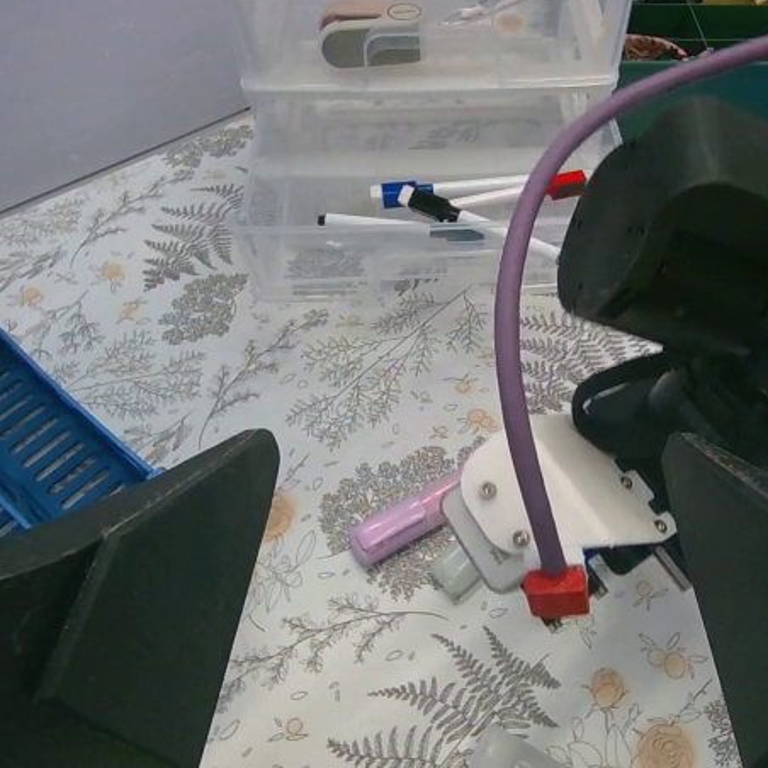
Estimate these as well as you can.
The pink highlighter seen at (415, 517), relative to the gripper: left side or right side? left
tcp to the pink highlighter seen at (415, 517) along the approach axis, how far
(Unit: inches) 3.7 inches
